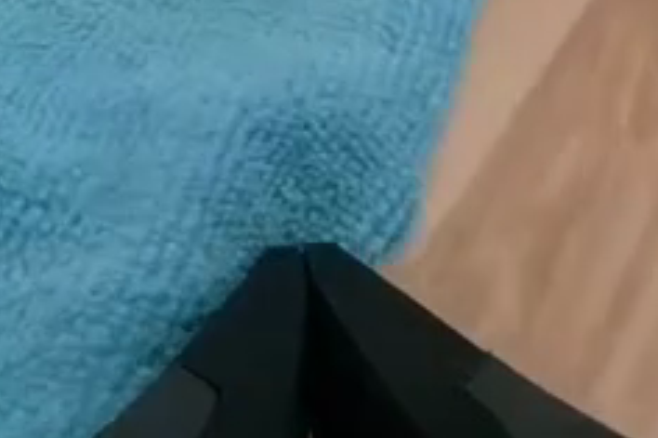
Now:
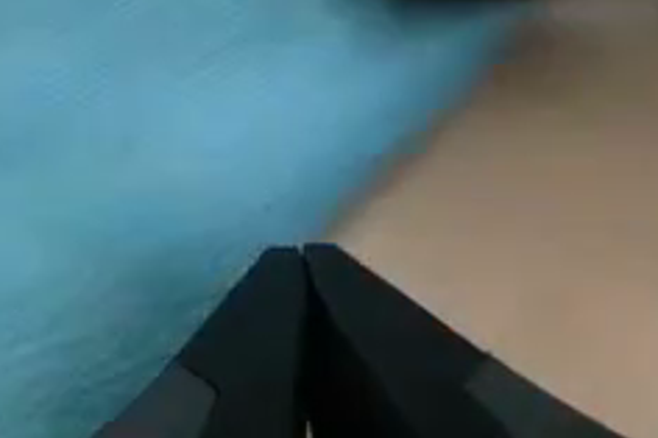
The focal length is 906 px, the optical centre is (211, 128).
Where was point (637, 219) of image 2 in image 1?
out of view
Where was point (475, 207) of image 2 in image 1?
out of view
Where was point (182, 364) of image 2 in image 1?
on the gripper
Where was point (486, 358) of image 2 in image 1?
on the gripper
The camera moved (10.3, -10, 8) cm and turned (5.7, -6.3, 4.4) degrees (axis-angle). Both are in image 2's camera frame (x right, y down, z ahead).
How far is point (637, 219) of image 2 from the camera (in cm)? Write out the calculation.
Match in image 1: out of view, so can't triangulate
Depth by eye ≈ 14.5 cm
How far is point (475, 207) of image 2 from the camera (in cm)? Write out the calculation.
Match in image 1: out of view, so can't triangulate
Depth by eye ≈ 14.3 cm
